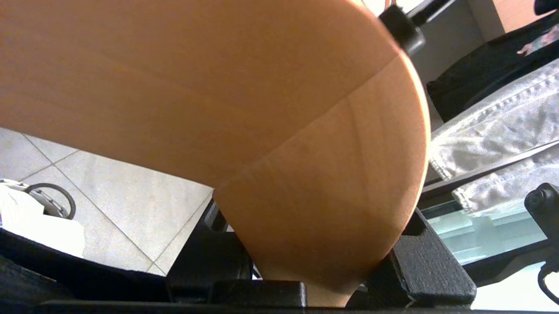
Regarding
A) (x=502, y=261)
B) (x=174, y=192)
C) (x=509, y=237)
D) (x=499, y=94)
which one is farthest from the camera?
(x=174, y=192)

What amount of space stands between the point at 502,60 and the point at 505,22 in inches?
18.55

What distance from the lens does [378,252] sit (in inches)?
3.26

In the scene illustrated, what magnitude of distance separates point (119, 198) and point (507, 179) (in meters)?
1.492

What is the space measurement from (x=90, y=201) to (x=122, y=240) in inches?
8.49

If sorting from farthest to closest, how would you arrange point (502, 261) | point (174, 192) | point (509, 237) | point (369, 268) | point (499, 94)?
point (174, 192)
point (509, 237)
point (499, 94)
point (502, 261)
point (369, 268)

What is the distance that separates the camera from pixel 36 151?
1159mm

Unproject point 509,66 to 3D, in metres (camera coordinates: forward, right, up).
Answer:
(0.880, 0.694, 0.282)

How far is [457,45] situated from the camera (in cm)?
160.6

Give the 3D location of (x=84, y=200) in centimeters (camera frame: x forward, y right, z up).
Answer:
(121.0, -84.6, -17.9)

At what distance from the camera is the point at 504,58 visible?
952mm

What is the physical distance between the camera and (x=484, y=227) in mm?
1199

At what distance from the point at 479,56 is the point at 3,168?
177.4 centimetres

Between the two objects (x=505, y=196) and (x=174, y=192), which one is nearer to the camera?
(x=505, y=196)

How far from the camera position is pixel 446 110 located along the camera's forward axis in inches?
40.37

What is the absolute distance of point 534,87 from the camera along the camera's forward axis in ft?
2.250

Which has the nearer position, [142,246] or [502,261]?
[502,261]

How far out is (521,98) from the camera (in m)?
0.702

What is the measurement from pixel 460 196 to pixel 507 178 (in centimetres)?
12.6

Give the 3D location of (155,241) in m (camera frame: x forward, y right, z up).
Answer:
(1.362, -0.608, -0.396)

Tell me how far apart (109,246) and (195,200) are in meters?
0.551

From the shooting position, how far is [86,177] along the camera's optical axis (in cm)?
126.1

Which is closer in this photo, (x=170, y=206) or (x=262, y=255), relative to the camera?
(x=262, y=255)
